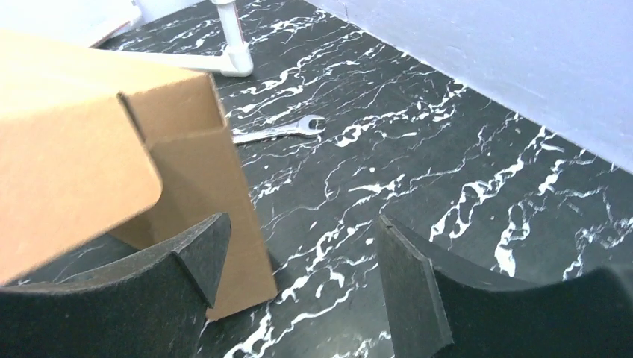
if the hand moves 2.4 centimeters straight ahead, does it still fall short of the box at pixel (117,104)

Yes

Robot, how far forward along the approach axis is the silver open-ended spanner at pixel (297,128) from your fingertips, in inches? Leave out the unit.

9.5

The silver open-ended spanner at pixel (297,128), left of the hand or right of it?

left

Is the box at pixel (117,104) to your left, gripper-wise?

Yes

